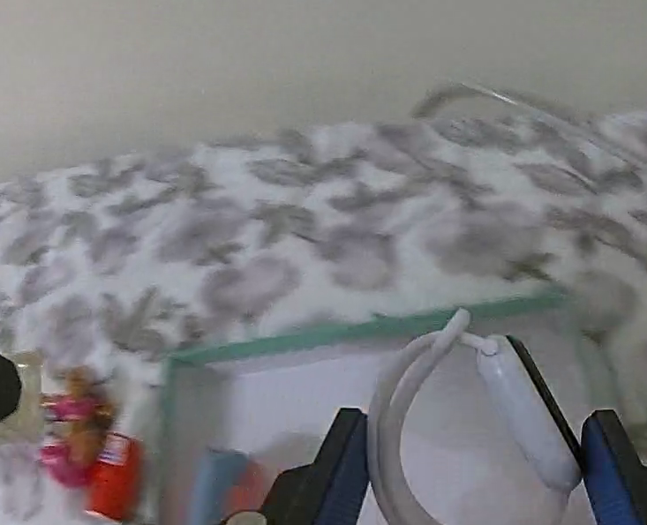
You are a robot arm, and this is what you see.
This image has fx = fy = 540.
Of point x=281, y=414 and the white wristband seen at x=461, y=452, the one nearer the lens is the white wristband seen at x=461, y=452.
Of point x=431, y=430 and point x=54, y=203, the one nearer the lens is point x=431, y=430.
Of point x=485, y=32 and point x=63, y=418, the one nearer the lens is point x=63, y=418.
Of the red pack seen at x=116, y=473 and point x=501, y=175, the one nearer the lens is the red pack seen at x=116, y=473.
